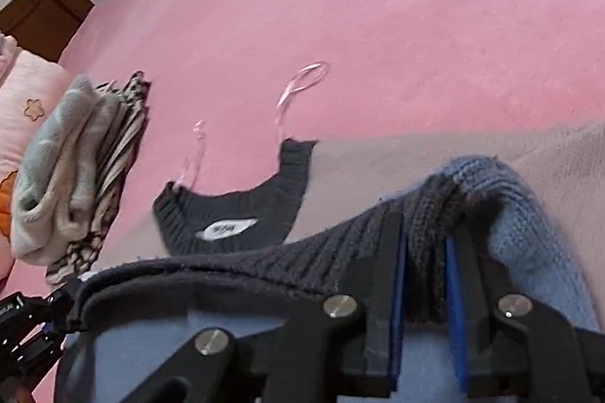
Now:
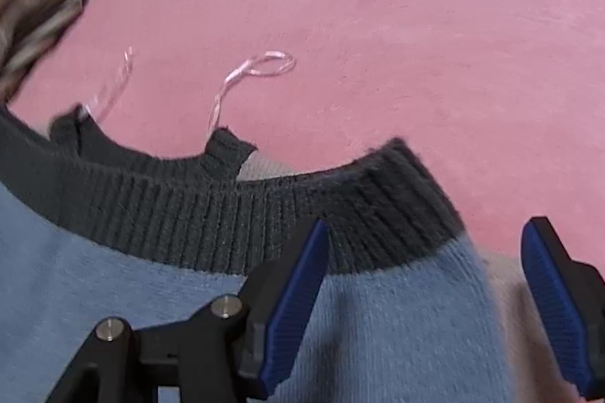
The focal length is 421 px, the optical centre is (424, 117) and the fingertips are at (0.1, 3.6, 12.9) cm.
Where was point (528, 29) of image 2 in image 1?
out of view
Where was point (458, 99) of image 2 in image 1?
[466, 27]
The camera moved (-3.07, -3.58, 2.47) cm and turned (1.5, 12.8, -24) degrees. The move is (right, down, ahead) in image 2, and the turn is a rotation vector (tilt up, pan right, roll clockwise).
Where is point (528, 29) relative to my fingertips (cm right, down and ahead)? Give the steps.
Match in image 1: out of view, so can't triangulate
Depth by eye ≈ 26.9 cm
Right of the camera ≈ 6.9 cm
Down from the camera ≈ -5.8 cm
From the fingertips = (right, down, depth) − fingertips = (6.9, -5.8, 26.9) − (0.1, 3.6, 12.9) = (6.8, -9.4, 14.0) cm
Between the fingers? no
